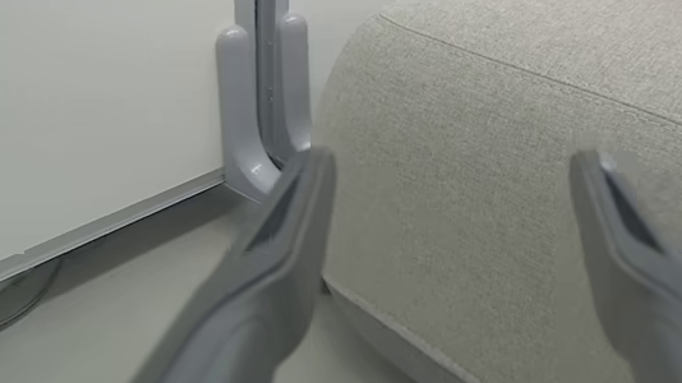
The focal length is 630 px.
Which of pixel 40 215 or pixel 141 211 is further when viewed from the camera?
pixel 141 211

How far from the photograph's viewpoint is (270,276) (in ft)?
0.27

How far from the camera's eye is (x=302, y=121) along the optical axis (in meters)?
0.79

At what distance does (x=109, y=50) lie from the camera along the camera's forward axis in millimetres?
593

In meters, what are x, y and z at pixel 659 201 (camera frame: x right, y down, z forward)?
(0.157, 0.006, 0.286)

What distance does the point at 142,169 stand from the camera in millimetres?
674

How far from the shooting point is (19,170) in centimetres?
58.9

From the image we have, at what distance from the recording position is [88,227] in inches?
25.97

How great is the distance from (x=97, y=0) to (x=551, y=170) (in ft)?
1.41

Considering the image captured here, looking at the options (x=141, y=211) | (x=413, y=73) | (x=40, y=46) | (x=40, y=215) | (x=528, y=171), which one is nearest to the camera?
(x=528, y=171)

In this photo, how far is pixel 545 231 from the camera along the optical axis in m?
0.34

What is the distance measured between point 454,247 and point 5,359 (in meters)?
0.44

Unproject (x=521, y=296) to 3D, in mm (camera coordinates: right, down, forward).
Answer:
(108, 64, 366)

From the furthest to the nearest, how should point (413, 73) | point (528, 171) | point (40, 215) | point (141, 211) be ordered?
point (141, 211) → point (40, 215) → point (413, 73) → point (528, 171)

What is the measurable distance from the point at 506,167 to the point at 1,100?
16.48 inches

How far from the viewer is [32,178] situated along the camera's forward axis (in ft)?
1.97

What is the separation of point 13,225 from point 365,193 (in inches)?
13.27

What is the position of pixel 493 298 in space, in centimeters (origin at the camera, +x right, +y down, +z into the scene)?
(9.5, 6.7, 38.5)

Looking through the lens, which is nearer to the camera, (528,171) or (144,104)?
(528,171)

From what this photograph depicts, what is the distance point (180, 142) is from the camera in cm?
69.2

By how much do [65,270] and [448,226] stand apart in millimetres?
483

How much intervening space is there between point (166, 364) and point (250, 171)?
678 millimetres
